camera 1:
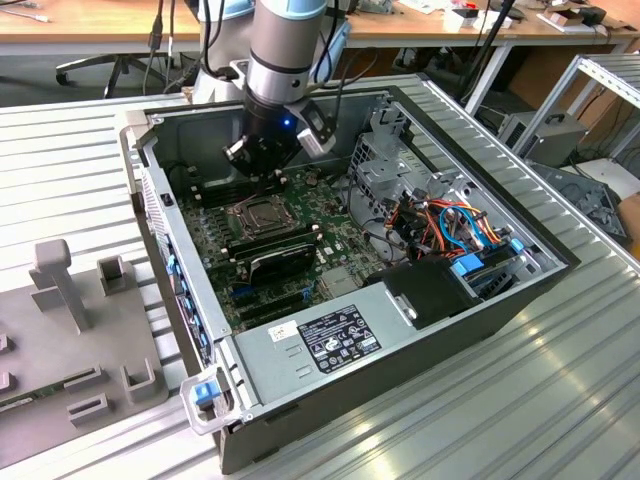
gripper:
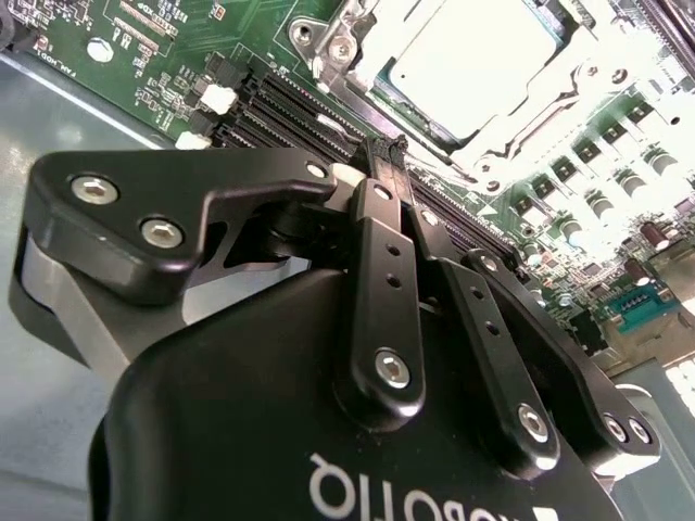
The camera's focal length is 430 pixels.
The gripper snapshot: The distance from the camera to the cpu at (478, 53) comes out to 138 mm.
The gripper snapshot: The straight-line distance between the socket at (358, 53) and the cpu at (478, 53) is 39 mm.
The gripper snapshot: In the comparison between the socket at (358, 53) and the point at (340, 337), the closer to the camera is the point at (340, 337).
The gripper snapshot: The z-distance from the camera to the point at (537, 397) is 83 mm.
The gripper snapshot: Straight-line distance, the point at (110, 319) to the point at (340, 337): 39 mm.
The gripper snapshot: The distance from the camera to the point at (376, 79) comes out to 147 mm.
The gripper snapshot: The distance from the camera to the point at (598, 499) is 79 mm.
